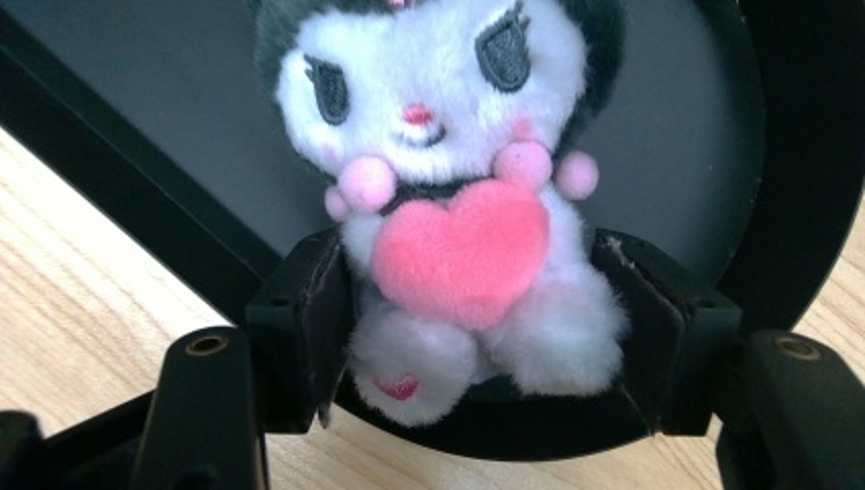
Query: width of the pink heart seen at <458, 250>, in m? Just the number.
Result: 0.025
